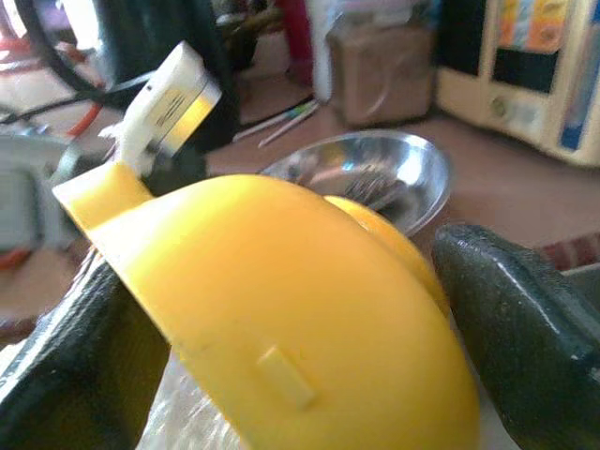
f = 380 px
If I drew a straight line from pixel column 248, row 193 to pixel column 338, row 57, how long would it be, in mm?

It comes to 431 mm.

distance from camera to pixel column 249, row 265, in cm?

It's roughly 6.1 cm from the lens.

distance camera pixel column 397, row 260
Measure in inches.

Depth: 2.8 in.

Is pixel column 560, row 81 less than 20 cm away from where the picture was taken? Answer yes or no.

No

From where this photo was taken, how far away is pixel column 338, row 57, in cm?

45.0 cm.

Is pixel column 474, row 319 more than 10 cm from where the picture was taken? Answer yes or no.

No

